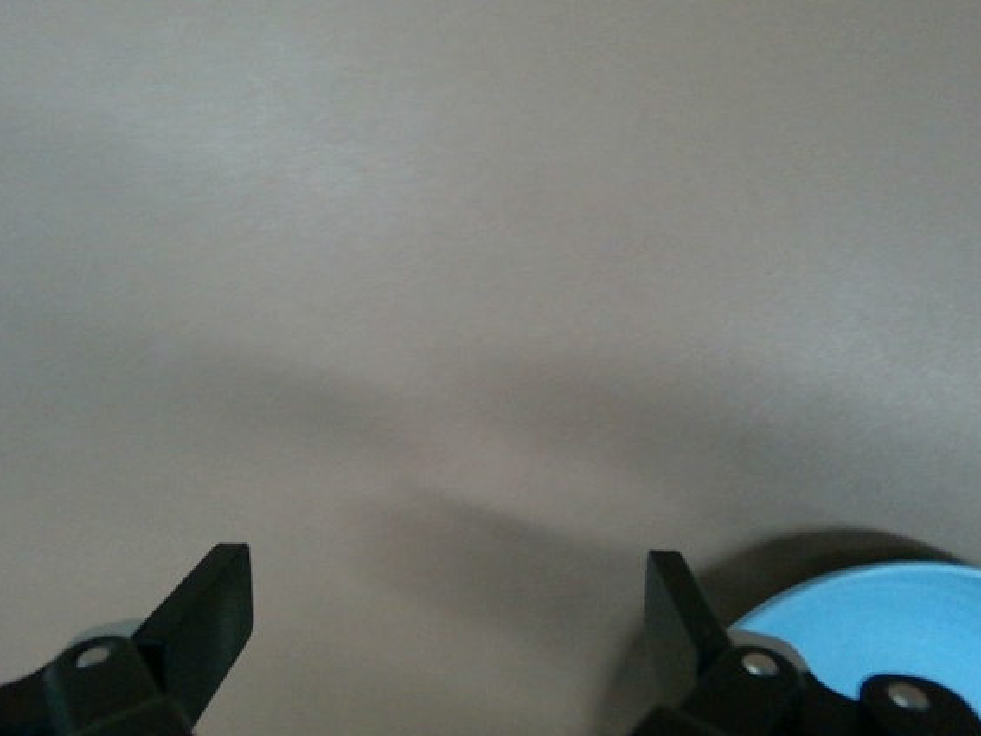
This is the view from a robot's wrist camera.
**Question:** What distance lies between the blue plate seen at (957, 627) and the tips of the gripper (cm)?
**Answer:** 21.8cm, roughly.

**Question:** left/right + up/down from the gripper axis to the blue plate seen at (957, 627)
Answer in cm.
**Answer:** Move 19.0cm to the right and 6.1cm down.

